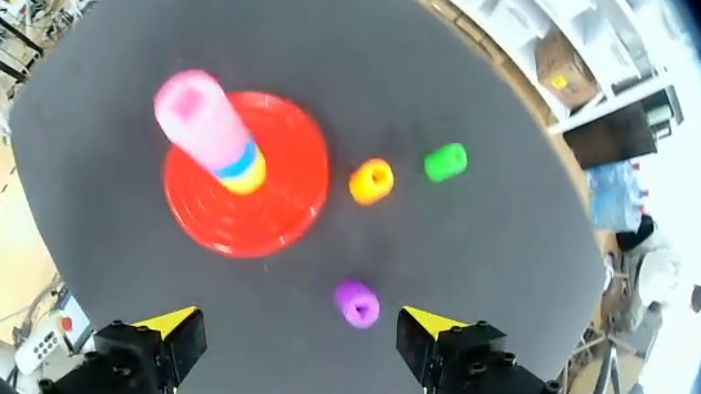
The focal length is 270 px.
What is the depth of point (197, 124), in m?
0.112
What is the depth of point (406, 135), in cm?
28.6
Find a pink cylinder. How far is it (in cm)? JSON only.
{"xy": [196, 116], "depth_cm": 11.1}
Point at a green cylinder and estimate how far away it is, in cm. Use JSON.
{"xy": [446, 161], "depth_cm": 24.4}
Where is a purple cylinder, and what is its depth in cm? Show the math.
Location: (357, 303)
Edges: (342, 315), (372, 292)
Apparent span = sqrt((372 - 342)^2 + (315 - 292)^2) = 38 px
Actual span ≈ 3.2 cm
Distance from the camera = focal length * actual span / apparent span = 270 * 3.2 / 38 = 22.7 cm
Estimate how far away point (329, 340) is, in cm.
27.2
